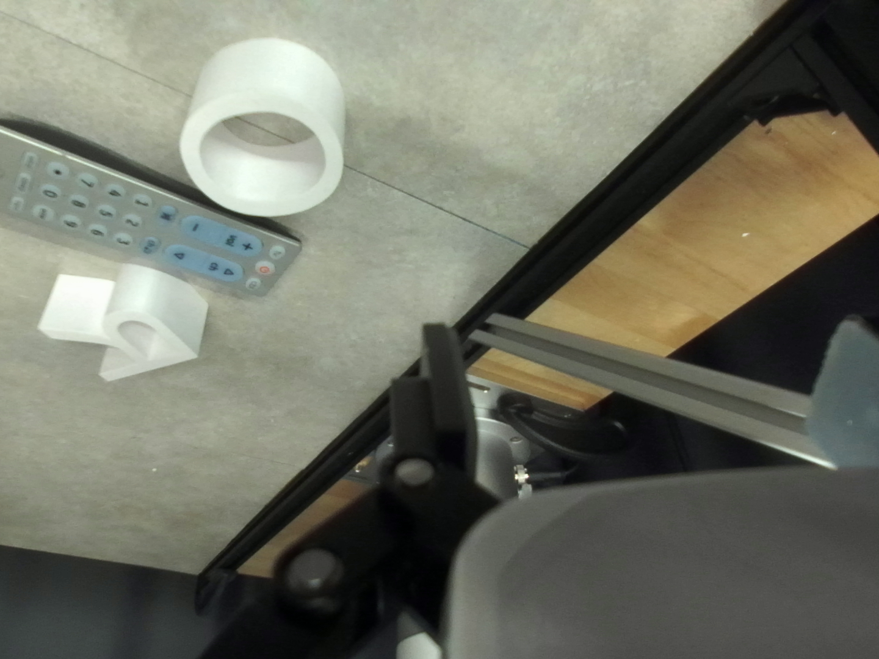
- Which half of the photo would a careless crop have to discard to lose the white tape roll near (x=267, y=76), right or left?
- left
- When the grey remote near (x=39, y=174) is pulled away from the white tape roll near (x=267, y=76), which side of the grey remote near (x=39, y=174) goes last, right or left?
- right
- If the photo were rotated 90 degrees clockwise, which would be further left: the white tape roll near (x=267, y=76) or the white bracket near (x=141, y=312)?
- the white bracket
